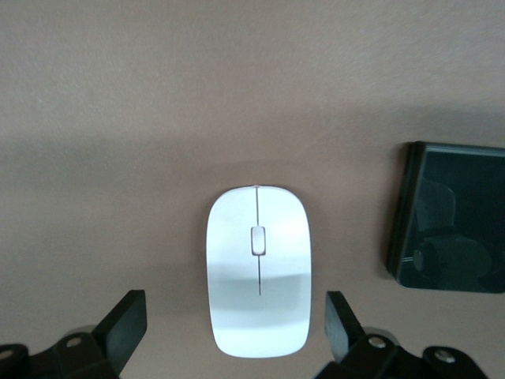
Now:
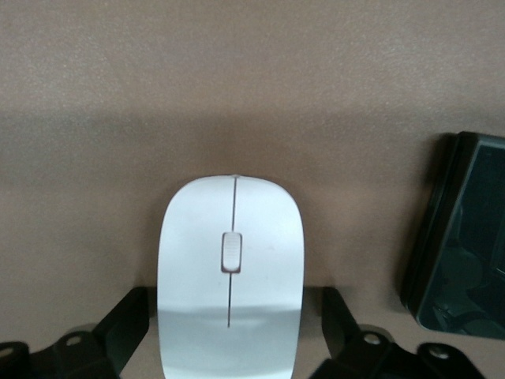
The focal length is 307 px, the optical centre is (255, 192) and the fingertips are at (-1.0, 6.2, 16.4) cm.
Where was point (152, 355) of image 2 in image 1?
[204, 320]
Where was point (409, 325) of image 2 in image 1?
[396, 289]
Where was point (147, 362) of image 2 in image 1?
[200, 327]
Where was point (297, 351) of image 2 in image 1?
[311, 309]
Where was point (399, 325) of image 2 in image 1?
[388, 289]
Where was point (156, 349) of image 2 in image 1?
[207, 314]
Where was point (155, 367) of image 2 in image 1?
[205, 332]
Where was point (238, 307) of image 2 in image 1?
[266, 279]
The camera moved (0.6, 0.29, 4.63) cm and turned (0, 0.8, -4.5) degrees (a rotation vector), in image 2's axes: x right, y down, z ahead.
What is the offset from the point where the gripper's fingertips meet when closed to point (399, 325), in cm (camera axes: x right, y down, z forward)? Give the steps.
Match in image 1: (388, 289)
Lens distortion: small
Corrected for the turn = (388, 289) rotated by (0, -0.8, 4.5) degrees = (375, 298)
Parallax in y = 298 - 325 = -27 px
Pixels from centre = 298 - 192 = 106 px
Depth = (focal length × move down - pixels from centre × move ahead) / parallax = (307 × 0.29 - 106 × 4.63) / (-27) = (89.03 - 490.78) / (-27) = -401.75 / (-27) = 14.9 cm
Right of the camera = (x - centre x) × depth / focal length = (399 - 255) × 14.9 / 307 = 7.0 cm
Down from the camera = (y - centre y) × depth / focal length = (325 - 192) × 14.9 / 307 = 6.5 cm
Offset = (right, down, depth) - fingertips = (7.0, 6.5, 14.9) - (-1.0, 6.2, 16.4) = (8.0, 0.3, -1.5) cm
Would the fingertips close on that exact spot? no
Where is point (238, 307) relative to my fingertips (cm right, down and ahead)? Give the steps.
Match in image 1: (266, 279)
Lens distortion: small
Corrected for the turn = (266, 279) rotated by (0, -0.8, 4.5) degrees = (255, 279)
Parallax in y = 279 - 307 = -28 px
Pixels from centre = 279 - 192 = 87 px
Depth = (focal length × move down - pixels from centre × move ahead) / parallax = (307 × 0.29 - 87 × 4.63) / (-28) = (89.03 - 402.81) / (-28) = -313.78 / (-28) = 11.2 cm
Right of the camera = (x - centre x) × depth / focal length = (238 - 255) × 11.2 / 307 = -0.6 cm
Down from the camera = (y - centre y) × depth / focal length = (307 - 192) × 11.2 / 307 = 4.2 cm
Offset = (right, down, depth) - fingertips = (-0.6, 4.2, 11.2) - (-1.0, 6.2, 16.4) = (0.4, -2.0, -5.2) cm
Would the fingertips close on that exact spot? no
